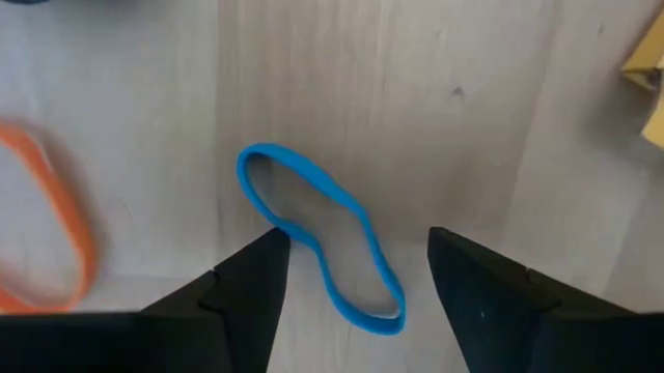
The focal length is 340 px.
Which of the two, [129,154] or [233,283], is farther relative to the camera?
[129,154]

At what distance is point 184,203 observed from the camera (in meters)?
0.102

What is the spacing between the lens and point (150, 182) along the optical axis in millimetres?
99

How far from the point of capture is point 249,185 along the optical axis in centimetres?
9.9

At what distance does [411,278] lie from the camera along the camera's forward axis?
0.376 feet

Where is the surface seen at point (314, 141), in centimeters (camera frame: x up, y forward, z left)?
(1.3, 9.8, 0.5)

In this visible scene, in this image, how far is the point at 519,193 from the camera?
0.353ft

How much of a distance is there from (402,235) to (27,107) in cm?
11.3

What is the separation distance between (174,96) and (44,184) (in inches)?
1.82

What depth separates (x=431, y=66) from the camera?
9.4 cm

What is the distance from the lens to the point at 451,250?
9.1 cm

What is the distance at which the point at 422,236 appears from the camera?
11.0 cm

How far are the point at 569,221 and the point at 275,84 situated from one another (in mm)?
105

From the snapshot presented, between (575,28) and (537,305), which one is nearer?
(537,305)

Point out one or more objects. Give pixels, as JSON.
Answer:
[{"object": "blue rubber band", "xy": [315, 233]}]

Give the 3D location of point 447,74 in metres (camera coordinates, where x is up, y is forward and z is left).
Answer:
(0.031, 0.095, -0.033)

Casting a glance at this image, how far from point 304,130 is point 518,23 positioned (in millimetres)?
66

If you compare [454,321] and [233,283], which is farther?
[454,321]
